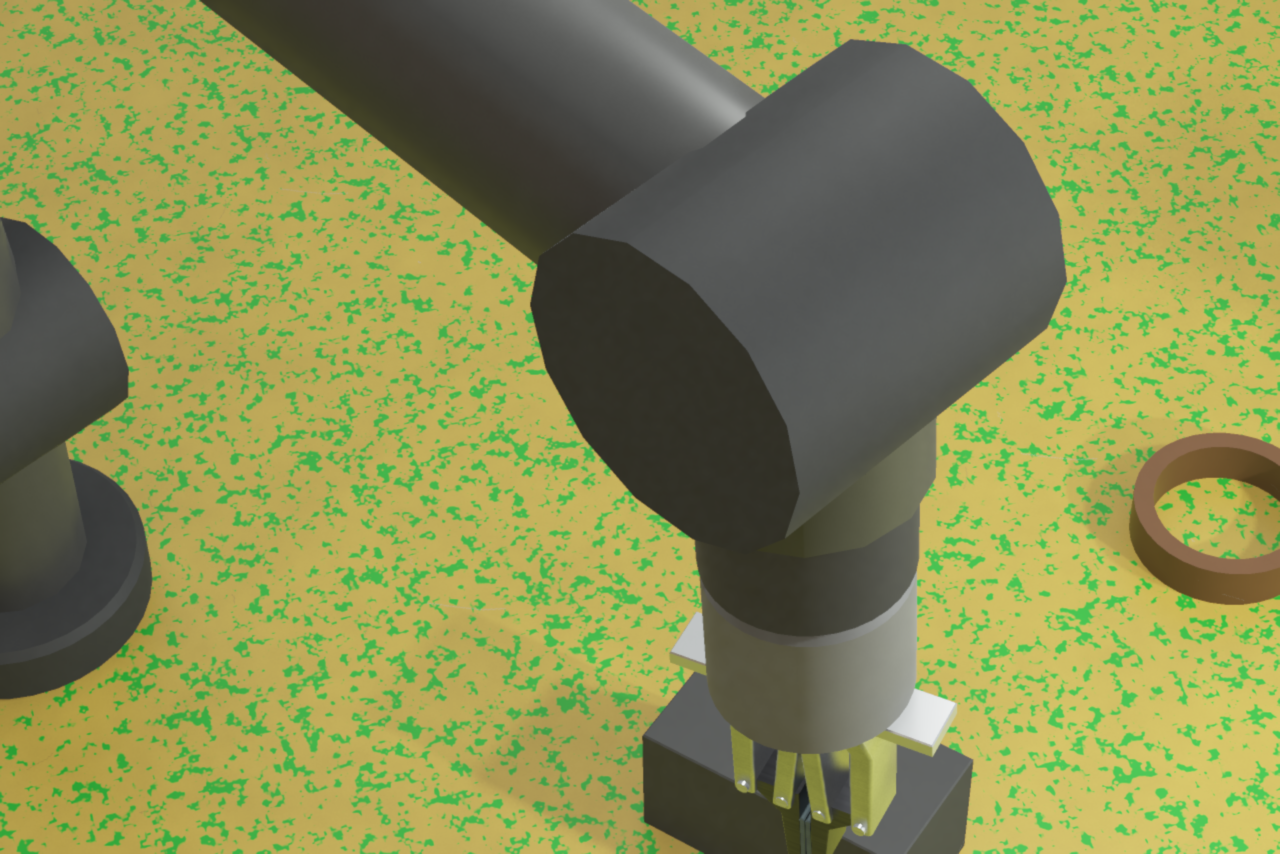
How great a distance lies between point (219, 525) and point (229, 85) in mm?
345

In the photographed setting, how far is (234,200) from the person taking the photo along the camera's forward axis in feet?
5.917

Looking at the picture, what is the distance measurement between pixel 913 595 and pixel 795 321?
0.566ft

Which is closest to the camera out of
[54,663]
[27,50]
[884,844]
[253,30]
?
[253,30]

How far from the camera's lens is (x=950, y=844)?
1.471 metres

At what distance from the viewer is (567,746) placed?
60.54 inches

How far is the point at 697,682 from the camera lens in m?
1.476

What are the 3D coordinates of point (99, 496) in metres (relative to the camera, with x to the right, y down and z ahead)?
(-0.274, 0.035, 1.605)

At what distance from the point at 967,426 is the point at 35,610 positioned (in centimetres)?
49.4

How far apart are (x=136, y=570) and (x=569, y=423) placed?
25.0 centimetres

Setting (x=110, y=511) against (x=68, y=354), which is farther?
(x=110, y=511)

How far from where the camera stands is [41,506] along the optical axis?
151.8 cm

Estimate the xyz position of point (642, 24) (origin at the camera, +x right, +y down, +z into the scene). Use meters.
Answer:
(0.001, -0.120, 0.943)

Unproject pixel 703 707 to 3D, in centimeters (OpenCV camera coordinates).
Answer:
(2.9, 13.0, 146.6)

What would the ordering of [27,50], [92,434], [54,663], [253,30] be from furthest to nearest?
[27,50], [92,434], [54,663], [253,30]

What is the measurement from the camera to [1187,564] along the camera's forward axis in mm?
1581

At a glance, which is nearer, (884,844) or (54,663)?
(884,844)

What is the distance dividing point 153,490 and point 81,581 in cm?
10.0

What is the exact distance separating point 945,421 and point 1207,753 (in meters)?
0.247

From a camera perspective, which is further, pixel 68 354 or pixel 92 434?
pixel 92 434

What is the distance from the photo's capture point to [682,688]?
1.474 m

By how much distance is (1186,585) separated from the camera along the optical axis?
1.592 meters

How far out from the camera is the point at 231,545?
5.340ft
